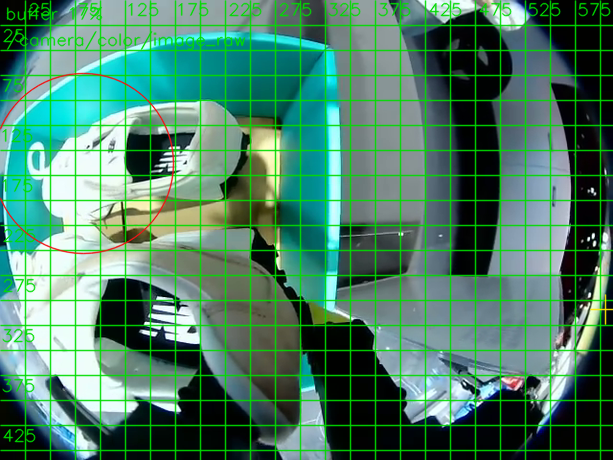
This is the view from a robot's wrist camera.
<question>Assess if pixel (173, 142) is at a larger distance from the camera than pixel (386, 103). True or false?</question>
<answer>false</answer>
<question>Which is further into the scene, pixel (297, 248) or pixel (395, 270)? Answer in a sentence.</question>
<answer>Pixel (395, 270), it's more distant.</answer>
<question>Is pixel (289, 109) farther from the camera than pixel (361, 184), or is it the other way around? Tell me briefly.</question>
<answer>Farther: pixel (361, 184)</answer>
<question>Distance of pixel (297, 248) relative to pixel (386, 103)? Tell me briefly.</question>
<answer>About 11.6 inches apart.</answer>
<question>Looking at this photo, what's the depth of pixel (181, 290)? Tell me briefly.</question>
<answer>About 2.5 inches.</answer>
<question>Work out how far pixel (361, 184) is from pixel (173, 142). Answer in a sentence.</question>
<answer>It's about 10.1 inches.</answer>
